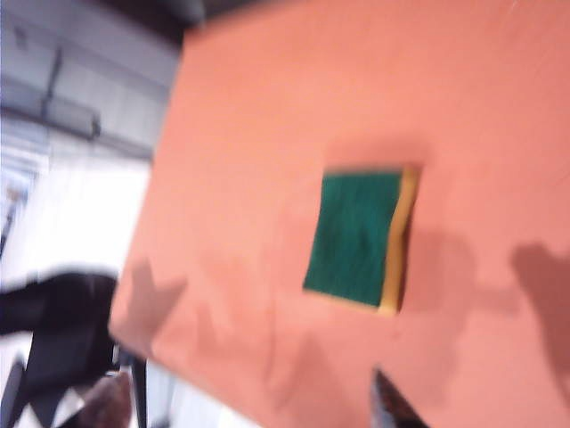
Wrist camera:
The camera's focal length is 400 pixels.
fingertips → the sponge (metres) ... 0.214
